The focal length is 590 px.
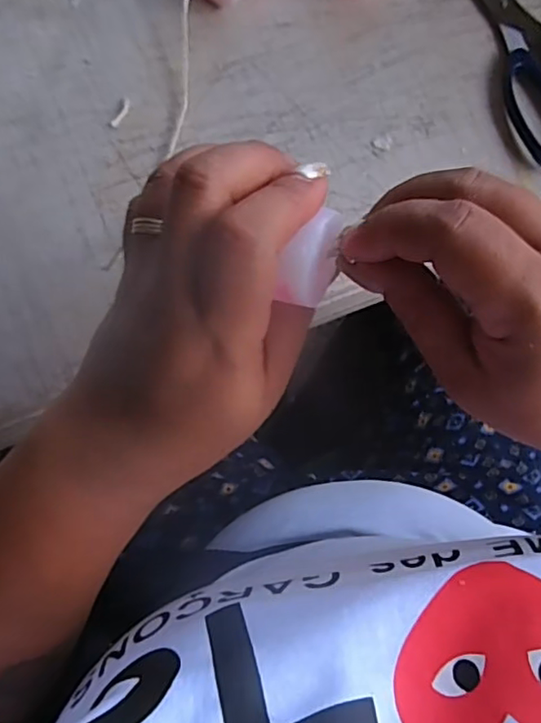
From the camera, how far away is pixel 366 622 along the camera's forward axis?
195 mm

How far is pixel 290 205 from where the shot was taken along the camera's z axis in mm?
181

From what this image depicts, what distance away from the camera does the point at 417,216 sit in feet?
0.57

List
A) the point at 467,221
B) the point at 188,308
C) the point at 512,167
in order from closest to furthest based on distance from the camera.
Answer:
the point at 467,221 < the point at 188,308 < the point at 512,167

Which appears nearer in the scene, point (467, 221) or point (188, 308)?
point (467, 221)

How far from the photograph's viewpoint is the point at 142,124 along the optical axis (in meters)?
0.35

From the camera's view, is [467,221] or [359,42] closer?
[467,221]

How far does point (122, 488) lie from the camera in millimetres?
223

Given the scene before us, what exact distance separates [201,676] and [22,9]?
36.4 cm

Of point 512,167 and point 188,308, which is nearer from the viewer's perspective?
point 188,308

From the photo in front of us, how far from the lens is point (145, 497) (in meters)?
0.23

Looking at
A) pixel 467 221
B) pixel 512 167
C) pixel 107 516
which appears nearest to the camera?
pixel 467 221

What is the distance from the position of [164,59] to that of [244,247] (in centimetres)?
23.5

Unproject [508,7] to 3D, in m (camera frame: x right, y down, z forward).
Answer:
(0.145, -0.212, 0.364)

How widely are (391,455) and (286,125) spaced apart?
241mm

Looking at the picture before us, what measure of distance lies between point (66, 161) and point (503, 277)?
267 millimetres

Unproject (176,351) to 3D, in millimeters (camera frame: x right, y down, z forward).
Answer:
(-29, -2, 193)

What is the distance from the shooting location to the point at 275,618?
20.2cm

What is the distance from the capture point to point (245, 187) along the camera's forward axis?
0.617ft

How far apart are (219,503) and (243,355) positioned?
0.850 ft

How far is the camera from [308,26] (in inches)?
14.15

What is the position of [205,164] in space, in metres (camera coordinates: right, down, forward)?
(-0.018, -0.056, 0.180)

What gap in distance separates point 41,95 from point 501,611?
0.35 metres
